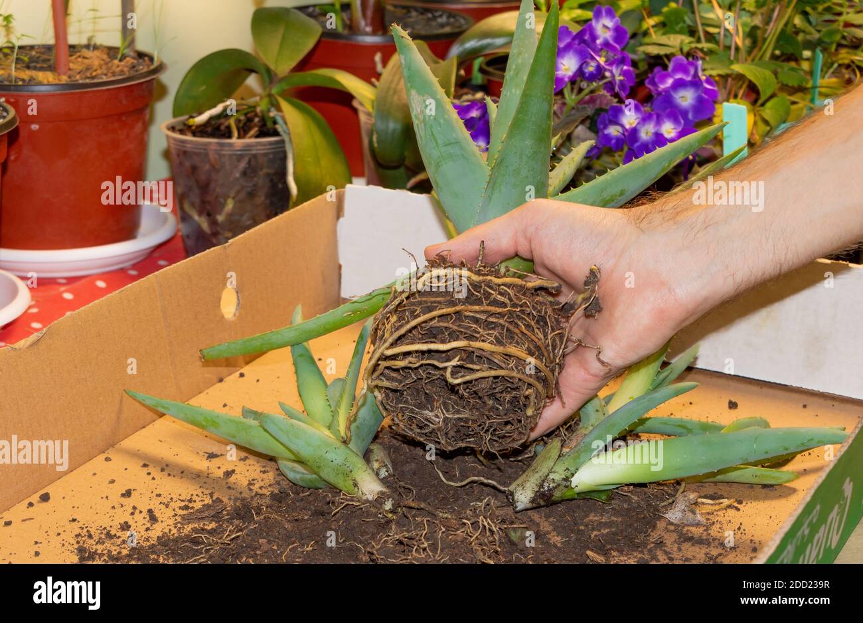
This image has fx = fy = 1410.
Report the depth value at the point at (211, 218). Reply in plain English. -> In this image, the depth of the point at (211, 218) is roughly 108.3 cm.
From the camera, how far is the small aloe offshoot at (662, 454)? Reply in plain English. -> Measured from the camera, the small aloe offshoot at (662, 454) is 77.1 cm away.
For the red plastic pot at (361, 66) and the root ball at (470, 354), which is farther from the camera? Reply in plain English. -> Depth comparison of the red plastic pot at (361, 66) and the root ball at (470, 354): the farther is the red plastic pot.
How far is the aloe vera leaf at (700, 454) from me, looking through this camera? Reply in plain English. -> The distance between the lens and the aloe vera leaf at (700, 454) is 76.7 cm.
Of the point at (106, 218) and the point at (556, 508), which sits deeper in the scene? Reply in plain English. -> Given the point at (106, 218) and the point at (556, 508), the farther one from the lens is the point at (106, 218).
For this photo, is the black plastic pot at (225, 185) or the point at (392, 526) closer to the camera? Reply in plain English. -> When the black plastic pot at (225, 185) and the point at (392, 526) are compared by distance to the camera, the closer is the point at (392, 526).
What's the 3D distance the point at (392, 526) to the black plastic pot at (225, 185)? Reply in plain English. -> The distance separating the point at (392, 526) and the black plastic pot at (225, 185) is roughly 40.0 cm.
